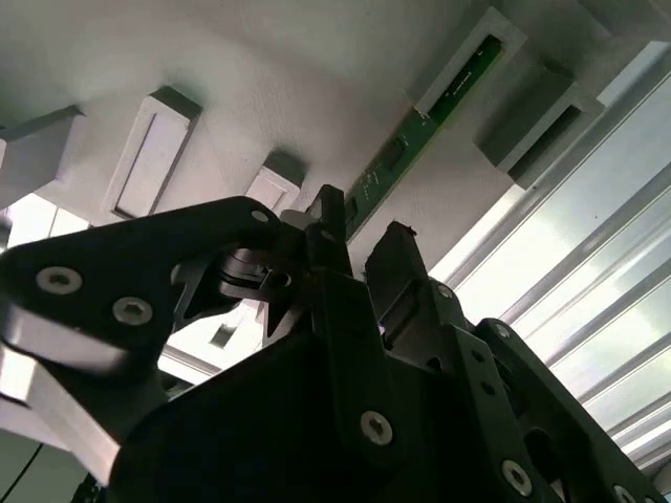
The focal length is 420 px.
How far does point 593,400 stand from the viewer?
245 mm

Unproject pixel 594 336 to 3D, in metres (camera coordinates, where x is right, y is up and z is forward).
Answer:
(0.139, -0.047, 0.220)

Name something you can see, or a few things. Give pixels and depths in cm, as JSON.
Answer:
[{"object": "grey fixture plate", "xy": [315, 73], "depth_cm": 15.1}]

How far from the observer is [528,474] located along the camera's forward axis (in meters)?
0.069

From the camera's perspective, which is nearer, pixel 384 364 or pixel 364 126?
pixel 384 364

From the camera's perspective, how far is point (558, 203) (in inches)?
7.19

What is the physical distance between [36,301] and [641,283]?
24.1 centimetres

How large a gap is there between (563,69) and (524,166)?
0.039m

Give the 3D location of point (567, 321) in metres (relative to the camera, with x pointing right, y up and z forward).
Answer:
(0.123, -0.038, 0.216)

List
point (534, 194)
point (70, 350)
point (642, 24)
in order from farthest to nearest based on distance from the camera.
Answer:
point (534, 194) > point (642, 24) > point (70, 350)

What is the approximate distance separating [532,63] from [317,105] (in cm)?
7.9

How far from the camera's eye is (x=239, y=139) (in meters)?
0.164

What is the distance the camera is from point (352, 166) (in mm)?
169

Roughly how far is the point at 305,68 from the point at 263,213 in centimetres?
6.5

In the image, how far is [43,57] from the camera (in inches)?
5.94

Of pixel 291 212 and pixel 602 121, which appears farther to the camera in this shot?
pixel 602 121

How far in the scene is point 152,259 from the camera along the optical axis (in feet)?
0.267

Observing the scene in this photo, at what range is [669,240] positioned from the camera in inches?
7.48
